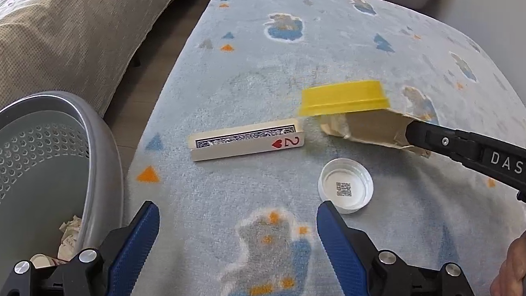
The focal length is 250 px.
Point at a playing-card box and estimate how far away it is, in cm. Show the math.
Location: (246, 143)
Edges: (189, 148), (303, 131)
Apparent span = √((303 − 189)² + (148 − 131)²) = 115 px
Actual span ≈ 8.4 cm
Depth = focal length × actual span / apparent span = 250 × 8.4 / 115 = 18.3 cm
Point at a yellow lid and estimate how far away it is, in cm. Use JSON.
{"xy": [344, 96], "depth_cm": 15.0}
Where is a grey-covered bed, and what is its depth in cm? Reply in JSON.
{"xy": [53, 31], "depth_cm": 42.6}
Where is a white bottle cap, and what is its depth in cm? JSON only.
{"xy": [345, 186], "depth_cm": 16.8}
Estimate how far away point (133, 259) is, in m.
0.083
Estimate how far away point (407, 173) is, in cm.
17.5
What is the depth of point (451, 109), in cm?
22.6
